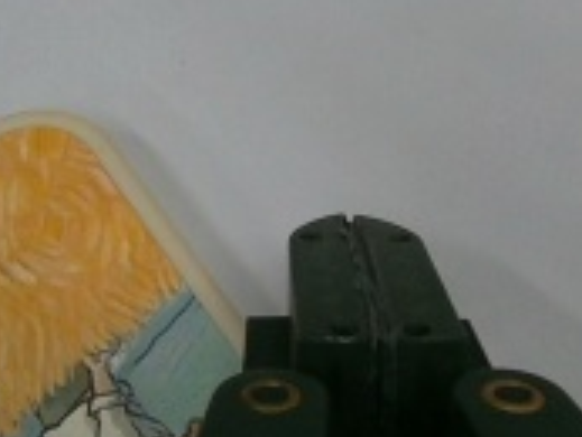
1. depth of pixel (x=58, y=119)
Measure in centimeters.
13.1 cm
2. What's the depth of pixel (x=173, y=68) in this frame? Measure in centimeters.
14.4 cm
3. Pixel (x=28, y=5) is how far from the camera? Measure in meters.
0.151 m
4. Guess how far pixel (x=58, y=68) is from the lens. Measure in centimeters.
14.4 cm
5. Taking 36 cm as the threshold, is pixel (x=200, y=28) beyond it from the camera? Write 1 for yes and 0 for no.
0
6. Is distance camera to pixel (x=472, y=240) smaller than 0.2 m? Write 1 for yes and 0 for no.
1
